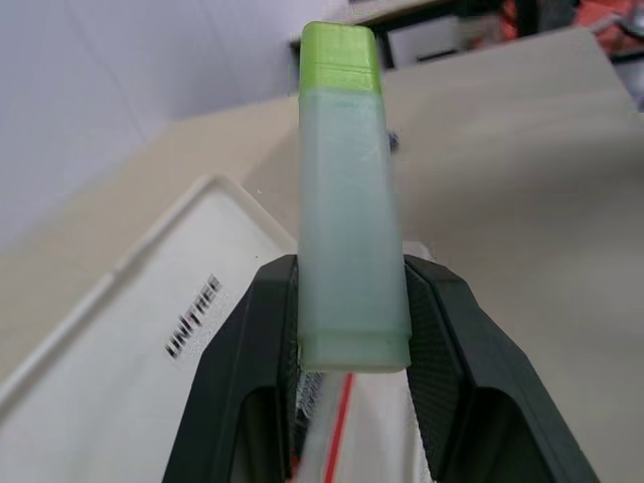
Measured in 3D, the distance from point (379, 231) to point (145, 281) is 12.2 centimetres.
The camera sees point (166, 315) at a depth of 17.6 centimetres.
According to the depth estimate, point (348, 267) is 8.8 centimetres from the camera.
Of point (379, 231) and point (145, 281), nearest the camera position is point (379, 231).
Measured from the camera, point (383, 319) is 8.2 centimetres away.
